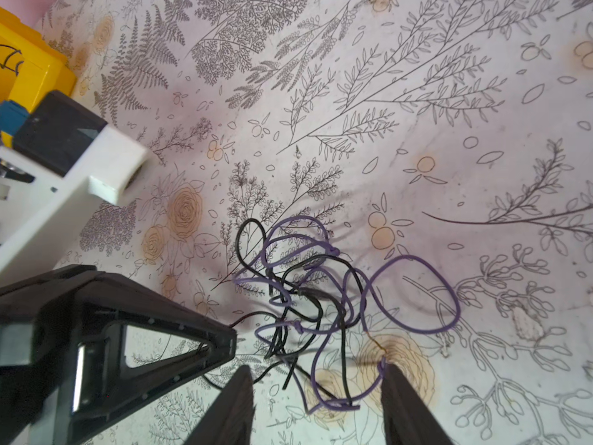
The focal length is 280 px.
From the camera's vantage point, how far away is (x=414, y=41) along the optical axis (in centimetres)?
15.2

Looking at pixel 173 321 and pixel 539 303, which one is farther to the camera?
pixel 173 321

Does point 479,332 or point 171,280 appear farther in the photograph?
point 171,280

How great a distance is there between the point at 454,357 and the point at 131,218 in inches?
10.46

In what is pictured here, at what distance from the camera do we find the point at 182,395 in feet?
0.689

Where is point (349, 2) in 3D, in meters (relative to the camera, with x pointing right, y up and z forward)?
(0.034, 0.130, 0.175)

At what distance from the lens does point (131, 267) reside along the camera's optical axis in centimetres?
25.5

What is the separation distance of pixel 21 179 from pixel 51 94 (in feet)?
0.123

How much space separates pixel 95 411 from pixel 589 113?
25.0 centimetres

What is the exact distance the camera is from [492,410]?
118 millimetres

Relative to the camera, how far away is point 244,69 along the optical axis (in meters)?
0.213

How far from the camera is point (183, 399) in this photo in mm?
209

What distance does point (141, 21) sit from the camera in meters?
0.289

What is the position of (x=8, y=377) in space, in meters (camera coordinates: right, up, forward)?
(-0.104, -0.053, 0.110)

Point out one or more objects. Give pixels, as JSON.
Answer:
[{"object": "cables", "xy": [311, 300]}]

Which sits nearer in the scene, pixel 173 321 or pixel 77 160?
pixel 77 160

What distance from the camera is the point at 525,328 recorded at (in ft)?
0.377

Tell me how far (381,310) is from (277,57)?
172 millimetres
